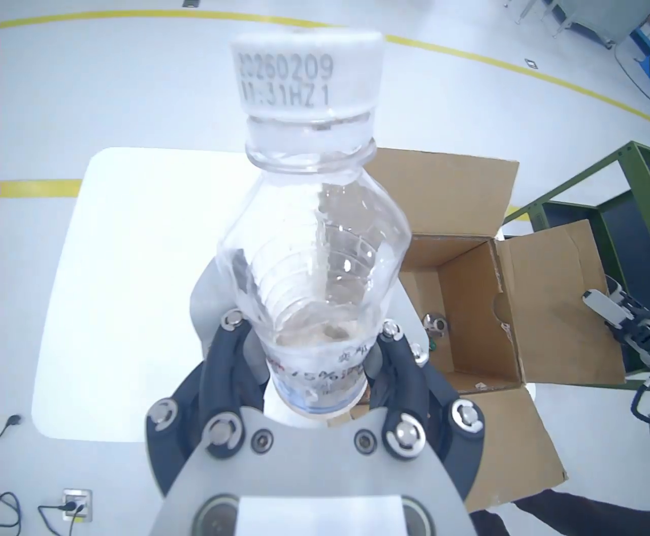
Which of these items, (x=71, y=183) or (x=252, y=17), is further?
(x=252, y=17)

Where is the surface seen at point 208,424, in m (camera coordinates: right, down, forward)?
(-0.028, 0.040, 0.061)

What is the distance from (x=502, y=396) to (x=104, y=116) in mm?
2049

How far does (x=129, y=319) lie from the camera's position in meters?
0.442

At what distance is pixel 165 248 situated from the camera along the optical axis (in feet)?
1.604

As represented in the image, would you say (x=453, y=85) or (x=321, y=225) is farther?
(x=453, y=85)

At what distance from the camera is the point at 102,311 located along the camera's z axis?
0.440 meters

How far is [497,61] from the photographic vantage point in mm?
2179

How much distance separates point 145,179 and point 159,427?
620 millimetres

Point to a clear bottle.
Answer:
(315, 238)

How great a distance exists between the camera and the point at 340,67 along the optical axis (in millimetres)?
54

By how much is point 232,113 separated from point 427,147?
1.291 meters

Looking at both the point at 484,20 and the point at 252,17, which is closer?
the point at 252,17

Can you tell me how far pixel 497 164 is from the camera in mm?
346

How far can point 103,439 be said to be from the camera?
385 mm

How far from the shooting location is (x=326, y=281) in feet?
0.256

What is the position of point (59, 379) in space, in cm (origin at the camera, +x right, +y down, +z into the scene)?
(-46.0, 19.3, 39.8)

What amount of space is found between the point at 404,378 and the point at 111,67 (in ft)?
7.593
